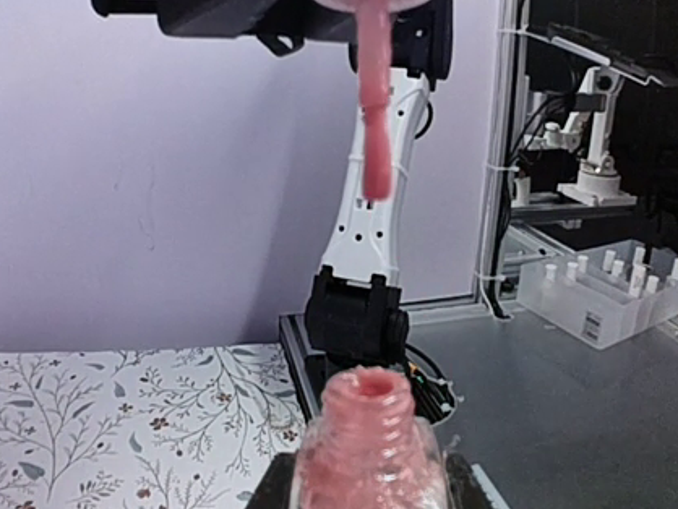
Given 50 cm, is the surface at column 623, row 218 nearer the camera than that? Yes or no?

No.

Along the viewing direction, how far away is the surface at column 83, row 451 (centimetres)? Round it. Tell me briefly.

It's roughly 46 cm from the lens.

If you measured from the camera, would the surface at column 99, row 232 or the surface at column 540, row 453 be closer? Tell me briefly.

The surface at column 540, row 453 is closer to the camera.

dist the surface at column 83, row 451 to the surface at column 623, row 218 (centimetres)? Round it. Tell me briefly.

Estimated: 122 cm.

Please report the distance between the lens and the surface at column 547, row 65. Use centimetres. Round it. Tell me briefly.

Looks like 67 cm.

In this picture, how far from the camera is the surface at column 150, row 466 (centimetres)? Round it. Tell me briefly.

Roughly 45 cm.

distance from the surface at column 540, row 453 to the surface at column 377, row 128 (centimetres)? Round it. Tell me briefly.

Roughly 49 cm.

